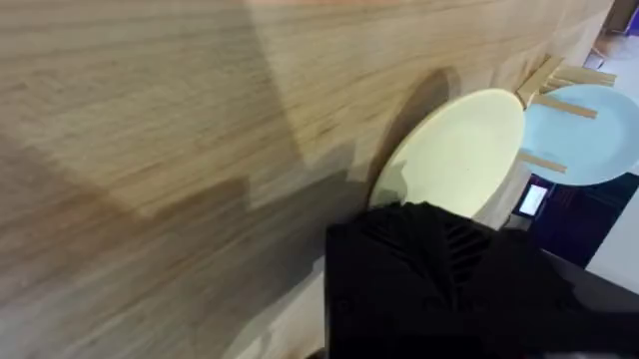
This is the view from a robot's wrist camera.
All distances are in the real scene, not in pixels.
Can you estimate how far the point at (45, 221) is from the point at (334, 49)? about 9.3 cm
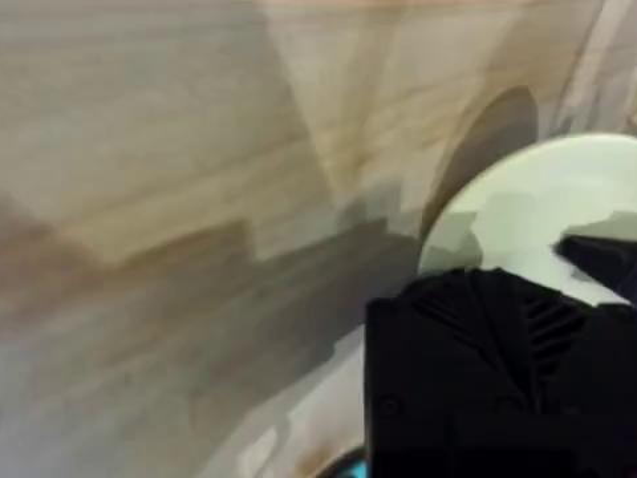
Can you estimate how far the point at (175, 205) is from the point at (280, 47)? about 3.9 cm
